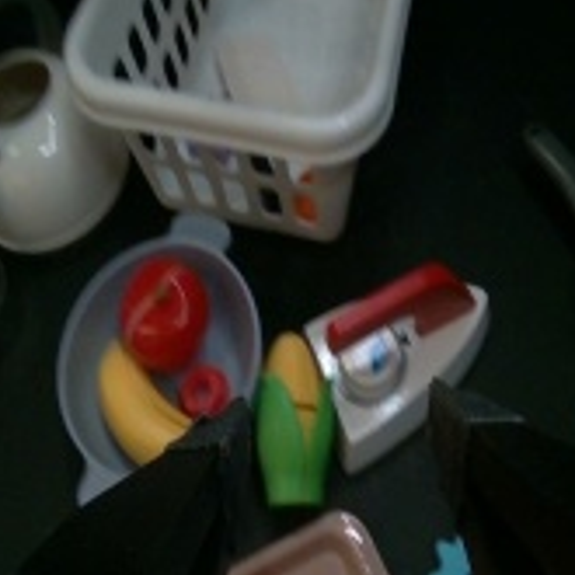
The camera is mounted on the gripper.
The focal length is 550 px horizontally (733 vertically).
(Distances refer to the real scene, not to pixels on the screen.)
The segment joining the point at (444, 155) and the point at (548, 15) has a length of 159 mm.
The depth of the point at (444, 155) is 434 mm.
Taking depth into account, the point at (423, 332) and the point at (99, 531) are 286 mm apart.
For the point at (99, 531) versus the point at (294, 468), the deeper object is the point at (294, 468).
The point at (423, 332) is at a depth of 345 mm.
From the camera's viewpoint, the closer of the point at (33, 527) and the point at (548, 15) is the point at (33, 527).
